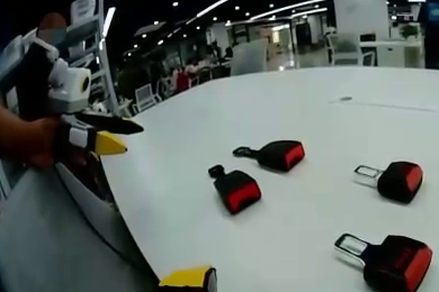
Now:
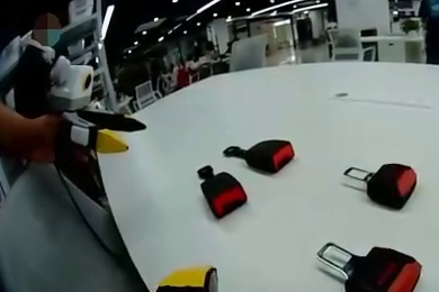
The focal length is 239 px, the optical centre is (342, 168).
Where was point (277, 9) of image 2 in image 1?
[276, 14]
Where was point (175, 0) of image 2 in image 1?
[175, 3]
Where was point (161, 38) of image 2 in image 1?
[161, 42]
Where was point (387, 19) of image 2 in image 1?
[386, 24]
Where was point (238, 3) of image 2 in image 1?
[237, 8]
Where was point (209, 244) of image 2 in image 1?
[224, 239]
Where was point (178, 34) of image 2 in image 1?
[177, 37]
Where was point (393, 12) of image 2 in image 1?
[392, 17]
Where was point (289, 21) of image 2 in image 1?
[288, 26]
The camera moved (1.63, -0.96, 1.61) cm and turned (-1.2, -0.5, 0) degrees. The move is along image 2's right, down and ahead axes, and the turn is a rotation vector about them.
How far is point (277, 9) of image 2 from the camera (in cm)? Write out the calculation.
Same point in image 1: (276, 14)
Lens distortion: too large to triangulate
Depth by eye ~ 533.2 cm
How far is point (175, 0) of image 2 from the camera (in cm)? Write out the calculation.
Same point in image 1: (175, 3)
Lens distortion: too large to triangulate
Depth by eye ~ 366.9 cm
